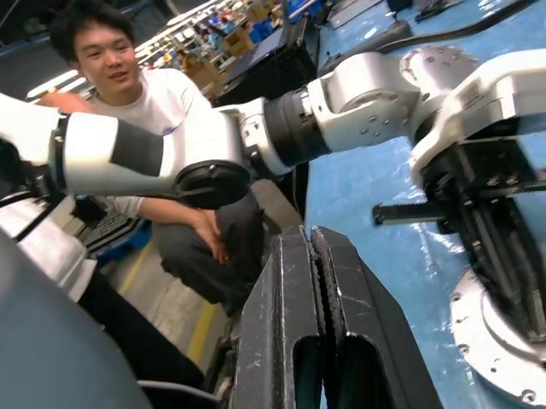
> please estimate depth for the spot at (x=446, y=92)
No need to be exact.
219 millimeters
> please estimate depth for the spot at (x=345, y=81)
No need to be exact.
243 millimeters
> please estimate depth for the spot at (x=60, y=336)
No need to be exact.
240 millimeters
> please estimate depth for the spot at (x=122, y=152)
No need to be exact.
259 millimeters
> please estimate depth for the spot at (x=408, y=30)
No need to be exact.
683 millimeters
